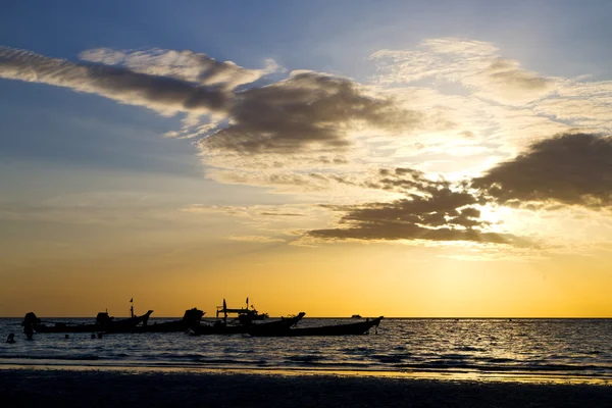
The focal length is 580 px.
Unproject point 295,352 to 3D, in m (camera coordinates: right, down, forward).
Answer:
(-1.33, 18.41, 71.56)

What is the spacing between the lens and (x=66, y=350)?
243 ft

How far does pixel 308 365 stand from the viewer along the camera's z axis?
167ft

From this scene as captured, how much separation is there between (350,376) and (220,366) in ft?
49.9

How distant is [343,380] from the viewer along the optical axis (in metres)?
33.6

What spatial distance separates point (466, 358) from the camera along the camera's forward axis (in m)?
65.9

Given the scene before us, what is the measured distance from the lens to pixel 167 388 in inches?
1172

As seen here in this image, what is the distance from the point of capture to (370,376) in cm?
3684

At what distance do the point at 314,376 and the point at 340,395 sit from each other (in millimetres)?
8731

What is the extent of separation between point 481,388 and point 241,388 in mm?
13029

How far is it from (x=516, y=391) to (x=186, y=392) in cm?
1693

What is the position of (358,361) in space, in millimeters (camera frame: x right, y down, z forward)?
(5229, 15688, 57438)

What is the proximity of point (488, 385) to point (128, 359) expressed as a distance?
37.5m

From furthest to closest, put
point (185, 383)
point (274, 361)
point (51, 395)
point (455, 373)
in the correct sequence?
point (274, 361) > point (455, 373) > point (185, 383) > point (51, 395)

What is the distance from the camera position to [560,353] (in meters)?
78.9

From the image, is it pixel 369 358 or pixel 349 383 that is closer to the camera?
pixel 349 383

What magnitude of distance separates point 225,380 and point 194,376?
3417 millimetres

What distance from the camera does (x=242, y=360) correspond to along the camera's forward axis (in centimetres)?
5584

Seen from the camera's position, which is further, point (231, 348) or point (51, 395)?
point (231, 348)

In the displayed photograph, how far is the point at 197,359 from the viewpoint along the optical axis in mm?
57625

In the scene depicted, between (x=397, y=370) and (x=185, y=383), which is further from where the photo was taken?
(x=397, y=370)

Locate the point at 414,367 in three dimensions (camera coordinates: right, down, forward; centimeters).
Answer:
(964, 1452, 5119)

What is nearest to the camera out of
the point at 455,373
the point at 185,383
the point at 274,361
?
the point at 185,383
